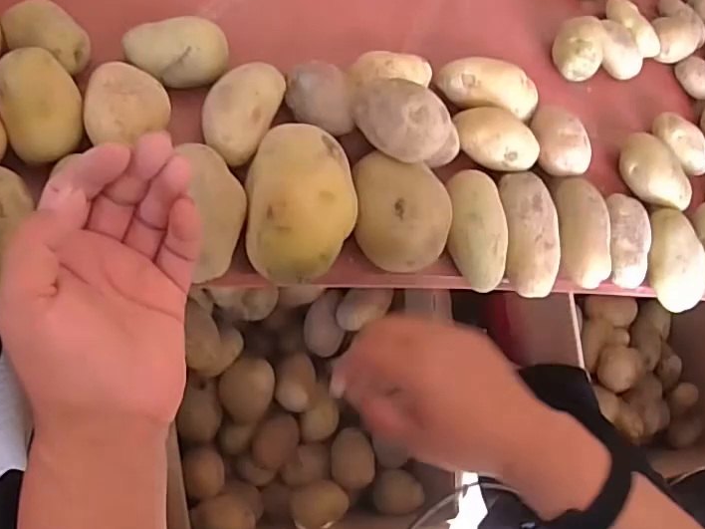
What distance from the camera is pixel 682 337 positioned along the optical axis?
3.056ft

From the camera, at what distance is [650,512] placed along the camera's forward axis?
31.3cm

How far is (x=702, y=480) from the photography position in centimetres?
63.1

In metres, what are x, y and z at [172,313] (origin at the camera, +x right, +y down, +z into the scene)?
(-0.084, 0.022, 0.277)

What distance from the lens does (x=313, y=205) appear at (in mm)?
364

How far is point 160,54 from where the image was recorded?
38.6 centimetres

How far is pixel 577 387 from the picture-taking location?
628mm

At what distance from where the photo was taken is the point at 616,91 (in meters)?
0.570

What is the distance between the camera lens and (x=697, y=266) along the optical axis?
496mm

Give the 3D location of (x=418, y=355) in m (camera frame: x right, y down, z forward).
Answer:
(0.038, 0.051, 0.344)

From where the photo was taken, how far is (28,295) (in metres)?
0.203

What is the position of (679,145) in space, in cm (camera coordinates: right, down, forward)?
(32.4, -13.0, 54.2)
